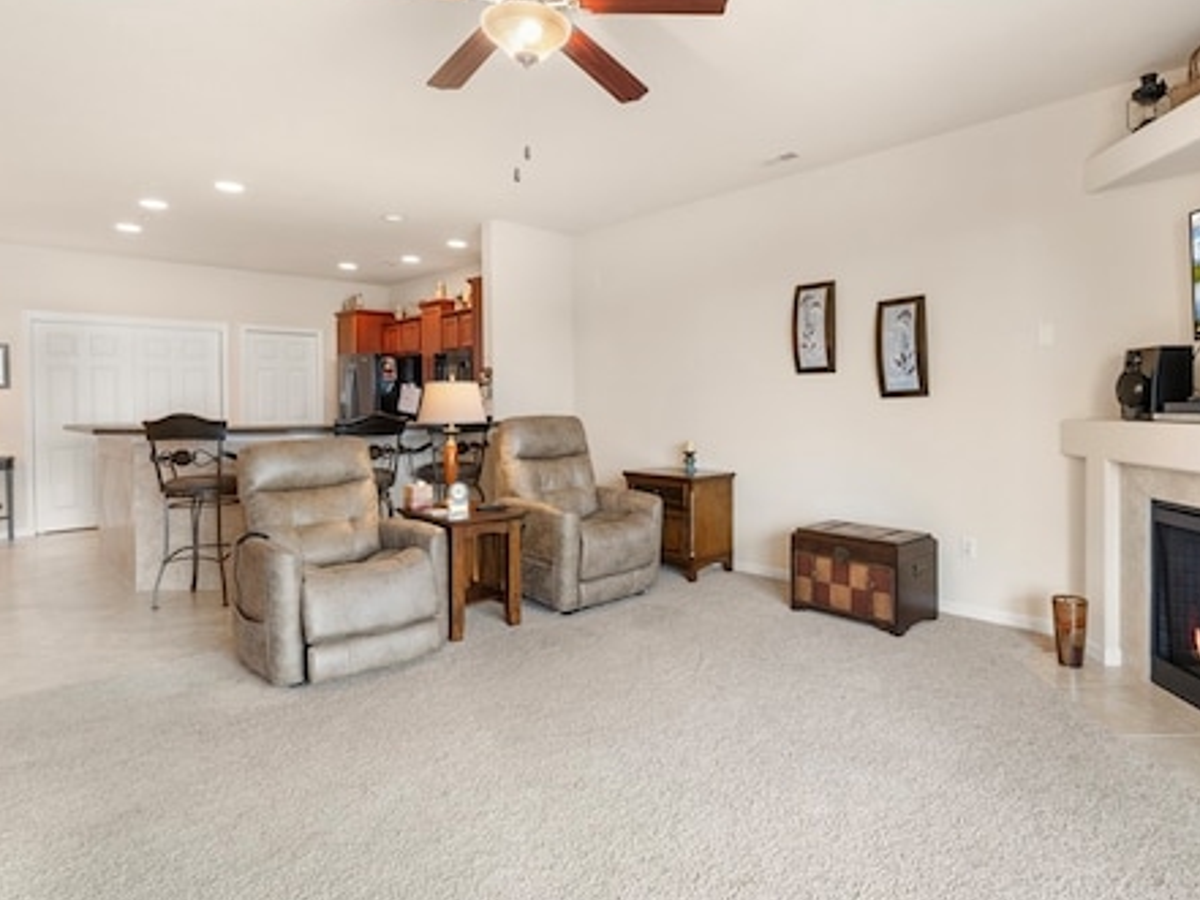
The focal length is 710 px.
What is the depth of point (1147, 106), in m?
3.07
